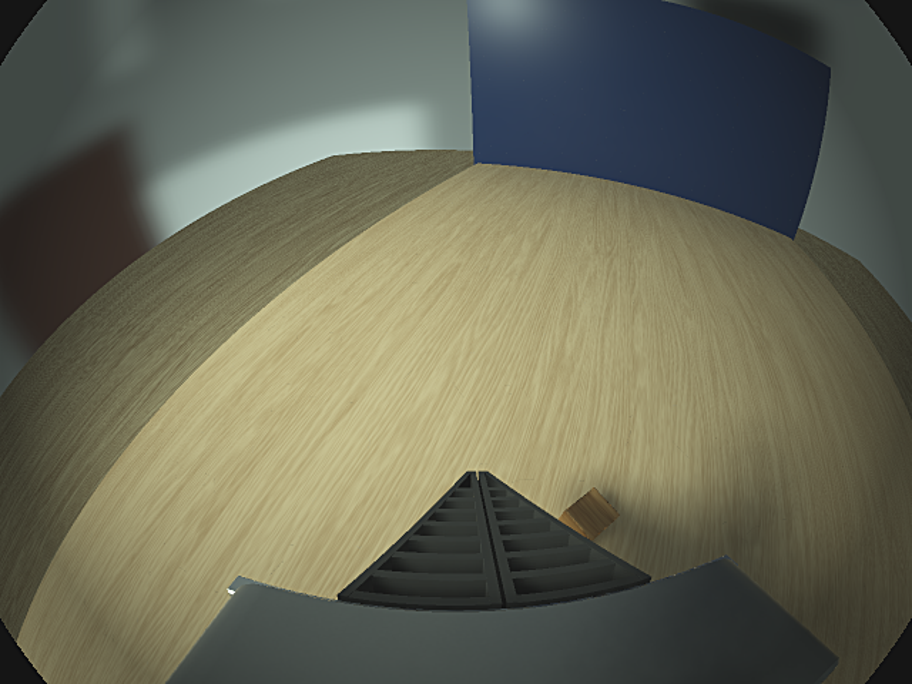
lateral correction for the spot at <252, 553> - left
the cube at <590, 515> L/R of the fingertips - right
wrist-cam TCP alignment to the spot at <751, 456> - 23.1 centimeters to the right, then 4.1 centimeters down
the spot at <663, 536> fingertip range - 14.3 centimeters
distance camera to the cube at <590, 515> - 15.5 centimeters
gripper advance to level with the spot at <252, 553> - 2.9 centimeters
the spot at <751, 456> along-axis offset from the jaw tips - 5.2 centimeters
